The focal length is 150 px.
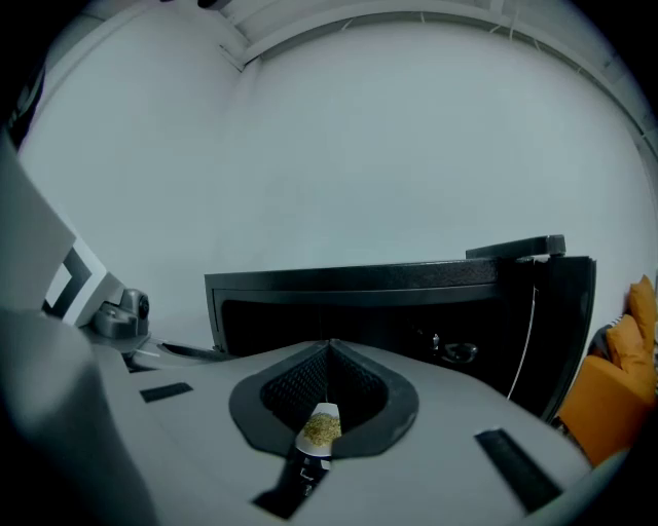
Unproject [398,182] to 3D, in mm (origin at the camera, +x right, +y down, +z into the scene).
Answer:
(218, -252, 434)

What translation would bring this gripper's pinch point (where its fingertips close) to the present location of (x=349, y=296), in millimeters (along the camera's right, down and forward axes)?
(24, -24, 21)

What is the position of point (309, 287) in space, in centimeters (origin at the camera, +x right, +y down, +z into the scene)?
(-1.8, 2.3, 14.0)

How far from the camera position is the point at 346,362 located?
82mm

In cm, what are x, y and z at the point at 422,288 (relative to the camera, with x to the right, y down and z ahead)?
(7.3, 2.0, 11.1)

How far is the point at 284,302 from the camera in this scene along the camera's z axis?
148mm

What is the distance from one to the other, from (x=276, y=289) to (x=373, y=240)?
1.255 ft

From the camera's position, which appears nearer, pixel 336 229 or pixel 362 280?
pixel 362 280

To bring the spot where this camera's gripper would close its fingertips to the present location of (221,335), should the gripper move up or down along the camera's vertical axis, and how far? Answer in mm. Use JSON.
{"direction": "down", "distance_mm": 47}

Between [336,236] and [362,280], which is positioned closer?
[362,280]

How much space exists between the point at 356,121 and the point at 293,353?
0.709 m

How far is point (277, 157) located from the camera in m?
0.571

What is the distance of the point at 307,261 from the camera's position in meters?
0.543

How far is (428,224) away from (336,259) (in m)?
0.306

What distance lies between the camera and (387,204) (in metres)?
0.450

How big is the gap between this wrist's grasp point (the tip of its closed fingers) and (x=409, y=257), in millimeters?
417

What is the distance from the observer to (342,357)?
8.6cm

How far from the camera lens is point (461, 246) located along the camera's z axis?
1.240 ft

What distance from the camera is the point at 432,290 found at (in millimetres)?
107

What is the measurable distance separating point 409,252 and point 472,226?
216 millimetres

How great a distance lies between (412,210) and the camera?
42.5cm

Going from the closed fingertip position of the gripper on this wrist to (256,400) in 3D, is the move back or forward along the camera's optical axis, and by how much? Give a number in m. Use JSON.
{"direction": "back", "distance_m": 0.066}

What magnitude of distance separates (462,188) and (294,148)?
628mm

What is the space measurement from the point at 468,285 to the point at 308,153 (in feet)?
2.108
